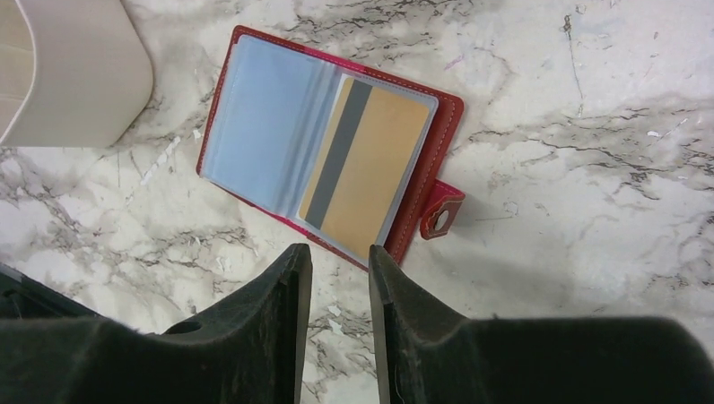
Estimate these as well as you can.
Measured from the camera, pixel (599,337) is 0.033 m away.
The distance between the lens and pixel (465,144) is 0.193 m.
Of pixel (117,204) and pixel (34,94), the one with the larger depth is pixel (117,204).
